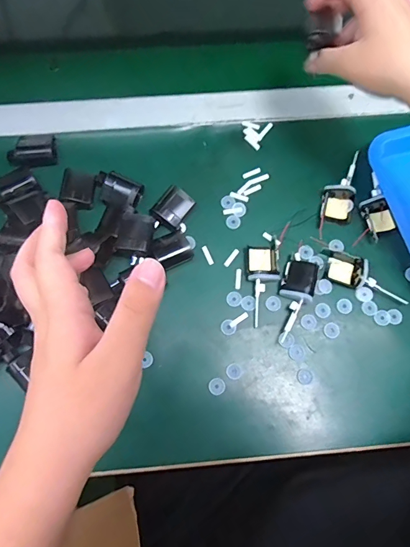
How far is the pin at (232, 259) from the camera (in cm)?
44.7
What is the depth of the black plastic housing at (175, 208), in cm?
45.1
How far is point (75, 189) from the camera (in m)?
0.442
